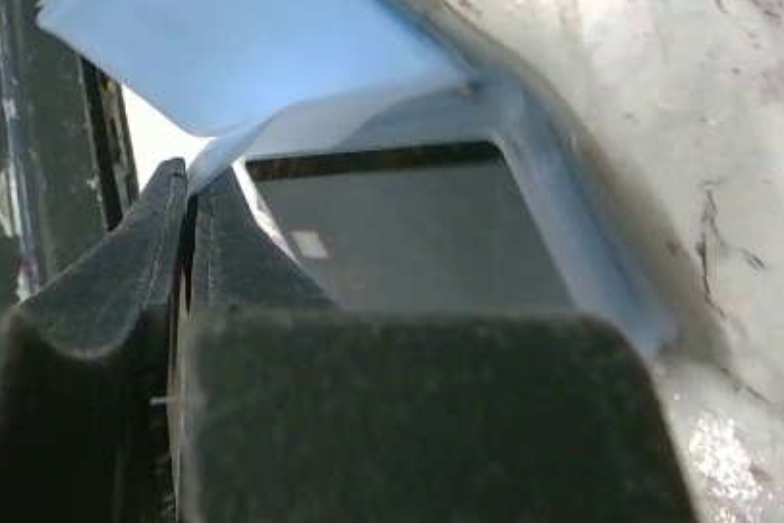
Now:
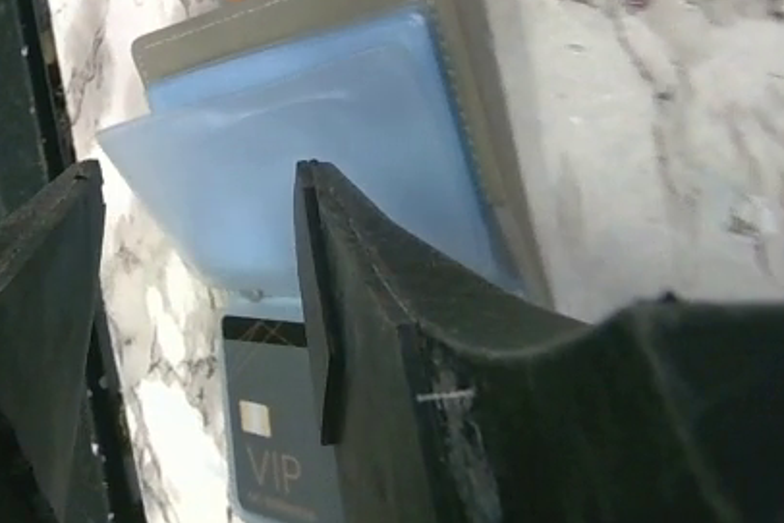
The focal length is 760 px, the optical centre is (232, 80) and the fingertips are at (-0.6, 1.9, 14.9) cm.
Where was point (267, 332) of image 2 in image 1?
[288, 168]
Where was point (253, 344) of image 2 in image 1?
[283, 181]
